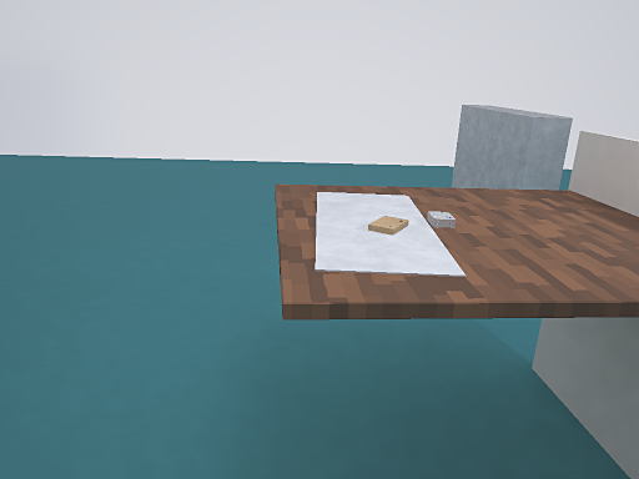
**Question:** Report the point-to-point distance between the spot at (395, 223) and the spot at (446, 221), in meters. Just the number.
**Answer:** 0.121

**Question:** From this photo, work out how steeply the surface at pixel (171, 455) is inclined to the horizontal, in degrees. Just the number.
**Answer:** 0

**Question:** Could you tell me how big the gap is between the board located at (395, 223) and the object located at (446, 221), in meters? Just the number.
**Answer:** 0.054

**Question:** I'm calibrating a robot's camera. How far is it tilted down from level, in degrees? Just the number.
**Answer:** 18

